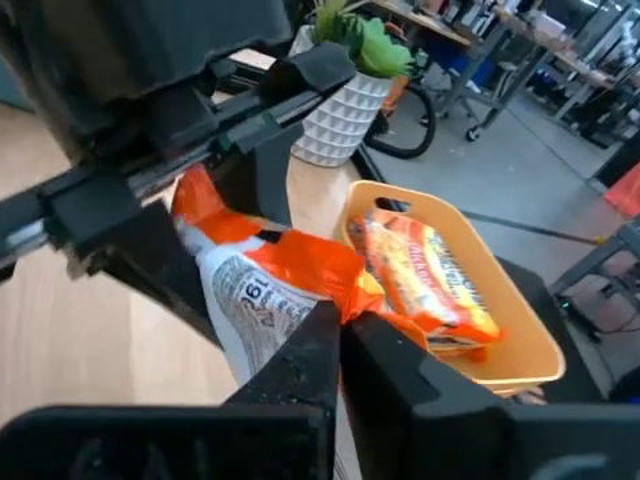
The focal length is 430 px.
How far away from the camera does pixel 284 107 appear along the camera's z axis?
0.570ft

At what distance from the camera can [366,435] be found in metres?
0.080

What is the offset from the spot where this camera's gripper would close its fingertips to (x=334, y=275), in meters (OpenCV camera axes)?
(0.000, -0.010, 0.002)

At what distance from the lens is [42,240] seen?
0.121 meters

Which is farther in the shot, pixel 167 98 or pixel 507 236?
pixel 507 236

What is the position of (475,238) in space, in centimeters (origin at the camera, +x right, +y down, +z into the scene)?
(14.5, -0.2, 41.6)

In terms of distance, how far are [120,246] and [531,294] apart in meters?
2.598

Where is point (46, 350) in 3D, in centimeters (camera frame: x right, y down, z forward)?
(-15.9, 6.4, 23.9)

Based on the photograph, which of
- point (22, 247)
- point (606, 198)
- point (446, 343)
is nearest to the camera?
point (22, 247)

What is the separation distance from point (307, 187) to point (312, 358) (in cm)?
43.4

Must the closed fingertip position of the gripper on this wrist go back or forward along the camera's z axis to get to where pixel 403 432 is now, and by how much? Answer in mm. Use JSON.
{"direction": "back", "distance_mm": 49}

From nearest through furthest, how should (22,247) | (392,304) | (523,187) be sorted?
1. (22,247)
2. (392,304)
3. (523,187)

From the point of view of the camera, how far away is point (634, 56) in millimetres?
4881

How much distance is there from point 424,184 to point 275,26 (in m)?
2.779

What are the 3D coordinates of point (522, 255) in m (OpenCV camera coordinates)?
(1.225, 0.094, 2.708)

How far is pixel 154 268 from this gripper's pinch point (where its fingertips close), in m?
0.067

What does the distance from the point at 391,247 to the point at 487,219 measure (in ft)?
8.909

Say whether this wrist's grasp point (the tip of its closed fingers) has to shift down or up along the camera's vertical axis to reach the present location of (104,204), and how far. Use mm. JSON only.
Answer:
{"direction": "up", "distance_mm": 30}

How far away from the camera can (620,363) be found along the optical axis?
7.597ft

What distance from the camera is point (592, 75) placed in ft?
16.608

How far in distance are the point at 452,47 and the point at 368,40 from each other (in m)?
3.410

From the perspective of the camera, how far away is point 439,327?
322 millimetres

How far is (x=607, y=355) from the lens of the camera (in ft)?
7.623

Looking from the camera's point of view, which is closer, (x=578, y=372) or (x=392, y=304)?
(x=392, y=304)

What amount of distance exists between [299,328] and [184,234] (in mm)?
81

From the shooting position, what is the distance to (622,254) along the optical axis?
250.0 centimetres
